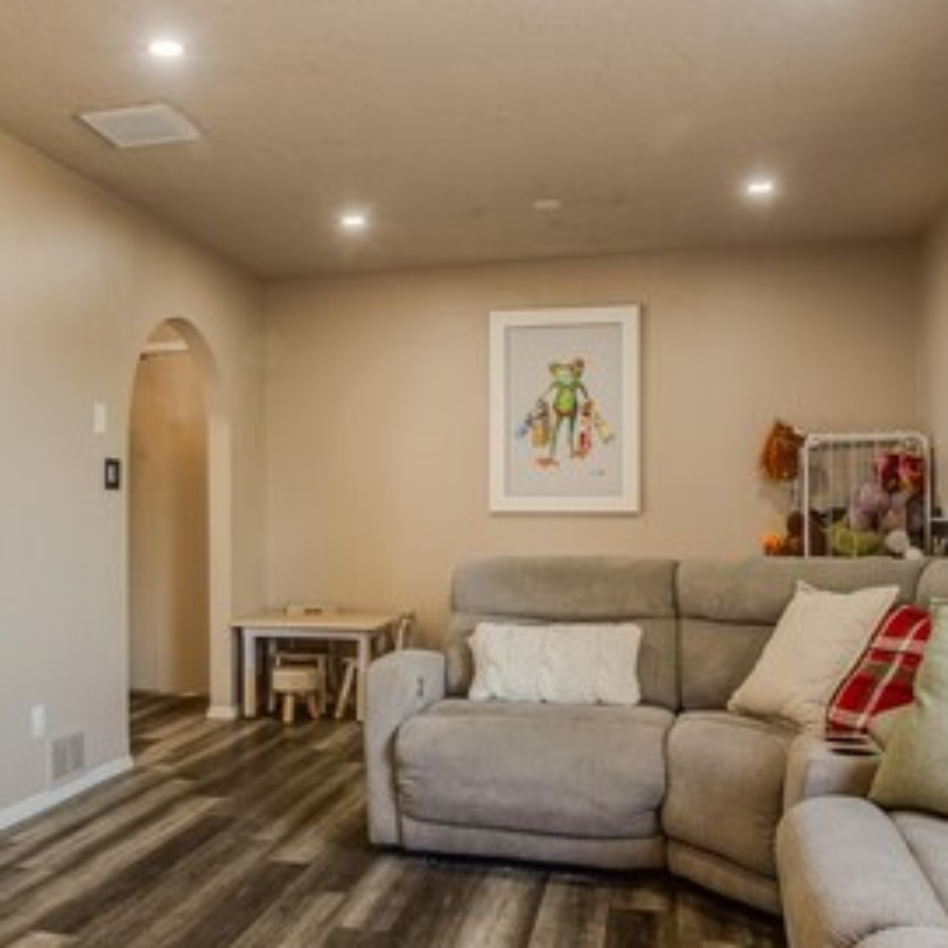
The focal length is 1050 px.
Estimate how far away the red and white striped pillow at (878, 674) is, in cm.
278.5
